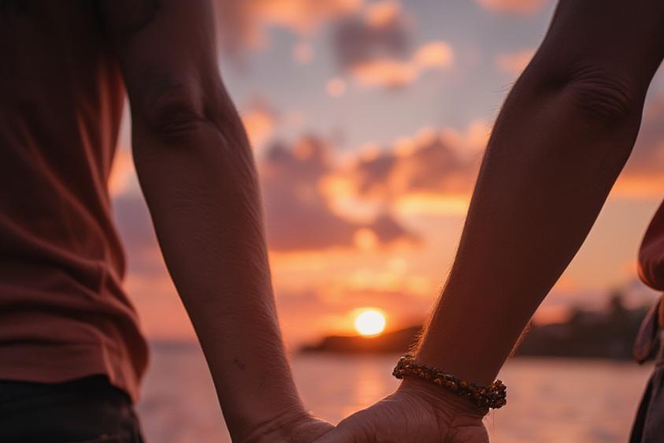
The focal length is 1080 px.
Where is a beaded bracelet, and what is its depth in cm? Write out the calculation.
Location: (454, 383)
Endpoints: (397, 364), (506, 402)
Span in the image = √((506 − 397)² + (402 − 364)²) = 115 px
Real span ≈ 7.3 cm
Distance = focal length × real span / span in the image = 1080 × 7.3 / 115 = 68.6 cm
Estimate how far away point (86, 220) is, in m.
0.72
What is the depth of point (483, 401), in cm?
68.3
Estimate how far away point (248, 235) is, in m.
0.72
